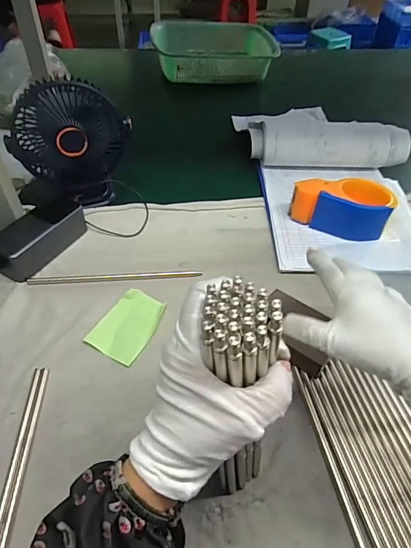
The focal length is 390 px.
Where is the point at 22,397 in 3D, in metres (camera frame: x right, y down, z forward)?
(-0.189, 0.128, 0.399)

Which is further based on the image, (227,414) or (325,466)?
(325,466)

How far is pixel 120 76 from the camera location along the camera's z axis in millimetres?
1036

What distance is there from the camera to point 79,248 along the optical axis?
22.01 inches

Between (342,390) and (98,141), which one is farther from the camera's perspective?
(98,141)

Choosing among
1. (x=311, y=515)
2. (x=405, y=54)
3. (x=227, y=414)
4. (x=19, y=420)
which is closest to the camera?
(x=227, y=414)

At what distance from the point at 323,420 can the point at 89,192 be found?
45.2cm

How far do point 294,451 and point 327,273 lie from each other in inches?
6.83

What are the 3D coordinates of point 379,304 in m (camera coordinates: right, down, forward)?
(0.143, 0.025, 0.318)

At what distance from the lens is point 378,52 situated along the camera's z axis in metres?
1.17

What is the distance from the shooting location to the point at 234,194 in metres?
0.66

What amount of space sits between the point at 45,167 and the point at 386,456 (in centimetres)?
55.3

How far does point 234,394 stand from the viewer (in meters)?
0.21

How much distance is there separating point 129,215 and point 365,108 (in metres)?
1.03

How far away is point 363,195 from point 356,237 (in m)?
0.06

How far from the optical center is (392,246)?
0.56 metres

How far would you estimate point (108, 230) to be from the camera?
58.3 cm

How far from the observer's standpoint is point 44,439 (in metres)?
0.37

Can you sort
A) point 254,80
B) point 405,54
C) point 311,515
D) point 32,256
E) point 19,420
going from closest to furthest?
point 311,515 < point 19,420 < point 32,256 < point 254,80 < point 405,54

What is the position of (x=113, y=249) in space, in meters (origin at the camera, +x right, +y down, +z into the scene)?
(-0.134, -0.036, 0.563)

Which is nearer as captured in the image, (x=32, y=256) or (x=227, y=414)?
(x=227, y=414)

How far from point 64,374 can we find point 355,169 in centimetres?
59.3

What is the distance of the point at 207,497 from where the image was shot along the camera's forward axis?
13.37 inches
